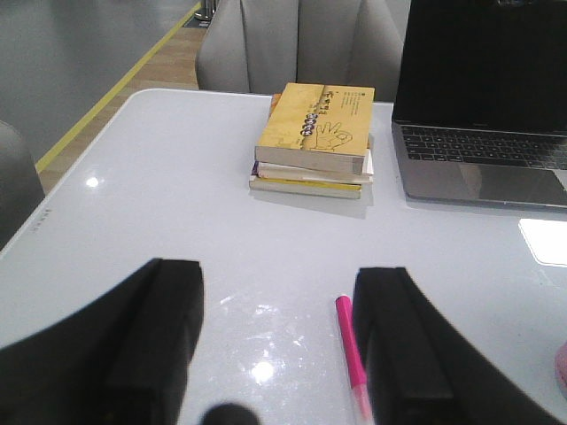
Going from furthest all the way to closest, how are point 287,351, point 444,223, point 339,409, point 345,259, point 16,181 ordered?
point 16,181 → point 444,223 → point 345,259 → point 287,351 → point 339,409

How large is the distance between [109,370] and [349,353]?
1.136ft

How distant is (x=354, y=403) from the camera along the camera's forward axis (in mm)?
366

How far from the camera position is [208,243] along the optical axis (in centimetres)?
51.6

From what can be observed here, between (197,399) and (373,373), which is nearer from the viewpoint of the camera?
(373,373)

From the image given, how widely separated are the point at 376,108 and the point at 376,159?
6.84 inches

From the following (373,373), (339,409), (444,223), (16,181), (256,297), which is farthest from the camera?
(16,181)

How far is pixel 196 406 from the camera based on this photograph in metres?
0.364

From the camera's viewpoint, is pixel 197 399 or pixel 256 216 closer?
pixel 197 399

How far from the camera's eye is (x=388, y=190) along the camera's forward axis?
23.90 inches

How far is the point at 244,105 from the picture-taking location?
2.615 feet

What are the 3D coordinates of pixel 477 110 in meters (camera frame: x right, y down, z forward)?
(0.323, -0.138, 0.729)

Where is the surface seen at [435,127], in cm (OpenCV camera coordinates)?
(25.6, -11.1, 73.8)

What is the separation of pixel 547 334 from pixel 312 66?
0.819 m

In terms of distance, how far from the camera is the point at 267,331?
42.2 centimetres

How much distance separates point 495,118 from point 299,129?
0.358m

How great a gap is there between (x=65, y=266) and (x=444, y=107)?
23.96 inches

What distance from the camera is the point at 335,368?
0.393 meters

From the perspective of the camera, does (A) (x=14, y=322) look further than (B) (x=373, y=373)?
Yes

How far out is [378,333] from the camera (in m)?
0.088

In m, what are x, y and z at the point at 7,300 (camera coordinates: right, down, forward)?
(-0.280, 0.109, 0.443)

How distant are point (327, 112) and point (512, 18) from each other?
0.314 meters

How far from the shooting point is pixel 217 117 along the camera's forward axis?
761mm
